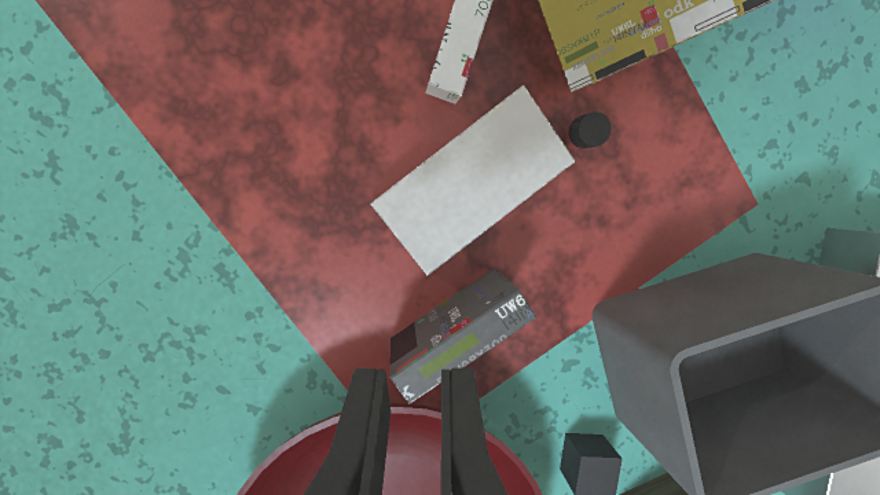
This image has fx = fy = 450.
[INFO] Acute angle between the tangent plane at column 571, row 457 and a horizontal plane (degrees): 90°
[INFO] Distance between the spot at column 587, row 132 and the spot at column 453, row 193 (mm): 75 mm
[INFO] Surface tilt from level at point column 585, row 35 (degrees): 39°
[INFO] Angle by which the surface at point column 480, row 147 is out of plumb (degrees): 90°
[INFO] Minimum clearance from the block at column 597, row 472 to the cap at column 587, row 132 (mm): 162 mm
